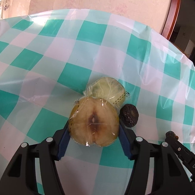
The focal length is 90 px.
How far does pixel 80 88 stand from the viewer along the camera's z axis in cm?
17.7

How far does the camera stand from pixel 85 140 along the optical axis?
9.5 cm

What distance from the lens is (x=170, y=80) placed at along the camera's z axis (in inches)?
7.07

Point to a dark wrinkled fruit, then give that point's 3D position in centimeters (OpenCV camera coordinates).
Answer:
(129, 115), at (5.2, 2.9, 14.3)

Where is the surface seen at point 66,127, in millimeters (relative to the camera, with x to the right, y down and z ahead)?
(-34, 33, 94)

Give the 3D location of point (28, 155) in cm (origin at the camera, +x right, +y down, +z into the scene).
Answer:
(-5.6, 4.7, 4.8)

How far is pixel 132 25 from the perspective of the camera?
155 mm

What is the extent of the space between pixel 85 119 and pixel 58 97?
0.271 feet

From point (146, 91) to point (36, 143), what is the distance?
9.11 inches

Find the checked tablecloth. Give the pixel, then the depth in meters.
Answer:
[35, 59], 0.146 meters

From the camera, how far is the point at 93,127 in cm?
9.8

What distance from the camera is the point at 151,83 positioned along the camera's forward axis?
188 mm

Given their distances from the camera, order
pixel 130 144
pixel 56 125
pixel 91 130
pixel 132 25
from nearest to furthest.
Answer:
pixel 130 144 < pixel 91 130 < pixel 56 125 < pixel 132 25

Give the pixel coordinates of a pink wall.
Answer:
[95,7]

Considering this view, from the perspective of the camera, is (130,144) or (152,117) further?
(152,117)

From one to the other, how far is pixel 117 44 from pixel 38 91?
0.182 meters

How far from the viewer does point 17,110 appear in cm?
11.8

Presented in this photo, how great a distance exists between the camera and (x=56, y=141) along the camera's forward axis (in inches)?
2.78

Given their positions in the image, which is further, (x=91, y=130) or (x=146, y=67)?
(x=146, y=67)

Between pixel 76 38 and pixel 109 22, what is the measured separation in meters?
0.086
